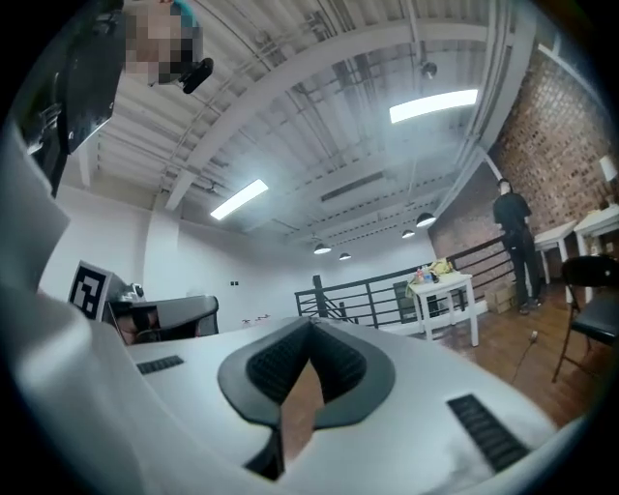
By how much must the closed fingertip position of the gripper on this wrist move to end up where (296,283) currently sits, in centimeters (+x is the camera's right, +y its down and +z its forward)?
(-44.8, 125.4, 486.0)

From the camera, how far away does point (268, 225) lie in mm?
4145

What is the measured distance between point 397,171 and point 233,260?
4094 millimetres

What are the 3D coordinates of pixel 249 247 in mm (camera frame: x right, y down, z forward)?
(-1583, 26, 3673)

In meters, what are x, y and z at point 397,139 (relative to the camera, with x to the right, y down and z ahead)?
(1.448, -1.746, 1.875)

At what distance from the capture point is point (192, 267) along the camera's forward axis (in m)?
2.323

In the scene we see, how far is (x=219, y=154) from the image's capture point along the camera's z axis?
1693 mm

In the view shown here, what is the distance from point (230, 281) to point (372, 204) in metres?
4.062

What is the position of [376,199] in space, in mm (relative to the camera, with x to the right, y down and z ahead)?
(1839, -1274, 3719)

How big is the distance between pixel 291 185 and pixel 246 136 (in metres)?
1.257

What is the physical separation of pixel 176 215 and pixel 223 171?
1.211m

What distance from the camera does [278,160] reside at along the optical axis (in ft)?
6.814

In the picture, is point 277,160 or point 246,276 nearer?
point 277,160

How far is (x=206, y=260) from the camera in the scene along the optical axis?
261.1cm

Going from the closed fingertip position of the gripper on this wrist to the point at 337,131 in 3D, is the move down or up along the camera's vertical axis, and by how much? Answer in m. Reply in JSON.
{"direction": "up", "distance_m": 1.651}

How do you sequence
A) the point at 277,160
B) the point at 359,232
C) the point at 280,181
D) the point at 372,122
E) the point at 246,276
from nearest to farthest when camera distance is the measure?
1. the point at 372,122
2. the point at 277,160
3. the point at 280,181
4. the point at 246,276
5. the point at 359,232

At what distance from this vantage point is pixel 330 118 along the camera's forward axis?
4.975 ft

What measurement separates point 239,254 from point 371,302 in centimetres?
302.6

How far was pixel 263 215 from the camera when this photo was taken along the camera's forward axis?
3.295 meters

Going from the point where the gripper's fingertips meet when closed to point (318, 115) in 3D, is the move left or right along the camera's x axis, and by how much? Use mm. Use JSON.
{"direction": "right", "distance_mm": 120}

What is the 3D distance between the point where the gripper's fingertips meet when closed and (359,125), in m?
2.407

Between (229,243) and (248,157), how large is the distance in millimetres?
2060

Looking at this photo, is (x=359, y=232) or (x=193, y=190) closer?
(x=193, y=190)

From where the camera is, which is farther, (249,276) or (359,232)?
(359,232)

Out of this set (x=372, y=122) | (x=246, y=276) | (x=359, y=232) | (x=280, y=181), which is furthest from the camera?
(x=359, y=232)

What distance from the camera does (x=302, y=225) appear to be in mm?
4611

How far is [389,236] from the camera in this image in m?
5.415
